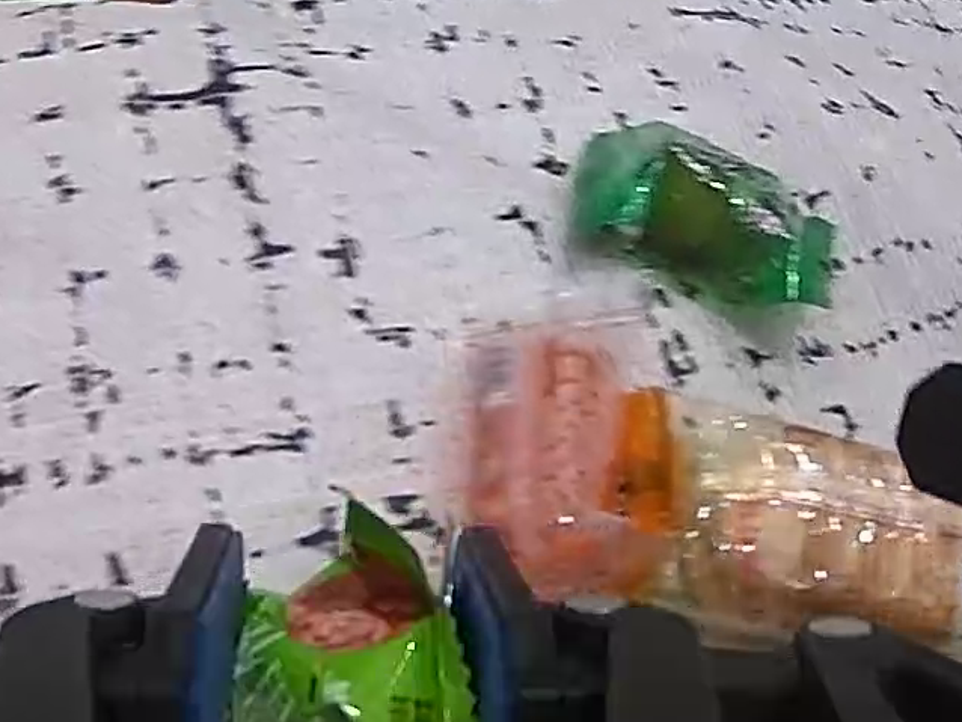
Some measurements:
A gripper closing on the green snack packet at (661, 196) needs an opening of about 30 millimeters.
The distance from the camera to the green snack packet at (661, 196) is 234 millimeters.
